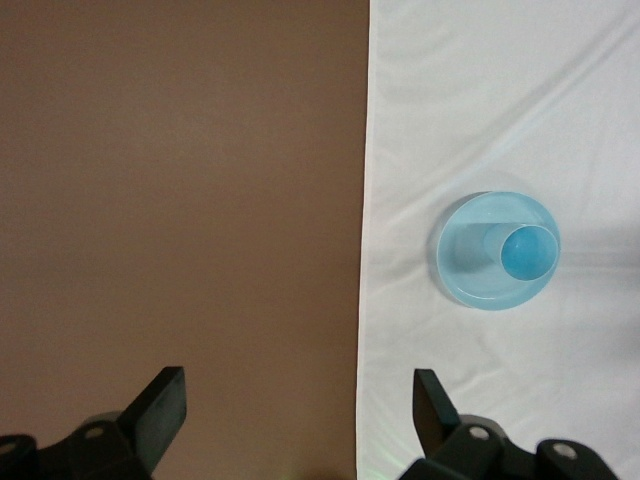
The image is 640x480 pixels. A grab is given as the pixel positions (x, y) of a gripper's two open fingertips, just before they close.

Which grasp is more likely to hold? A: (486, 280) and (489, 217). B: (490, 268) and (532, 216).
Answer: B

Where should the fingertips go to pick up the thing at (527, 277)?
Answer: [[495, 271], [526, 216]]

